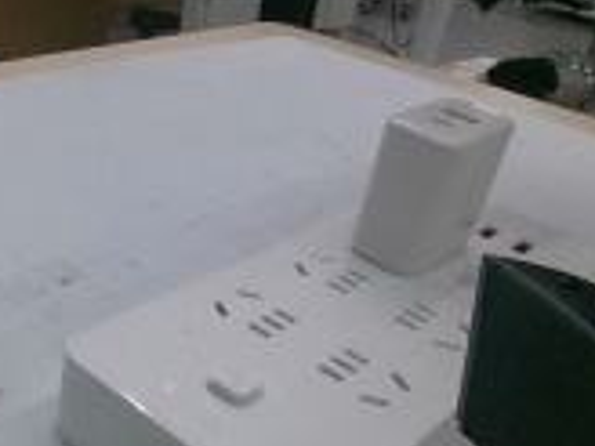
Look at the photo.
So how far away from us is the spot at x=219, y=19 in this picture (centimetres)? 238.6 cm
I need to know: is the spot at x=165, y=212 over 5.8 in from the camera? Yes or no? yes
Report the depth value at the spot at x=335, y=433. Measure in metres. 0.199 m
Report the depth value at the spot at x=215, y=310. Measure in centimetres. 23.6 cm
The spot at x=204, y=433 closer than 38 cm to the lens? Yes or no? yes
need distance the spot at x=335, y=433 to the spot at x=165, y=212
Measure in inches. 7.2 in
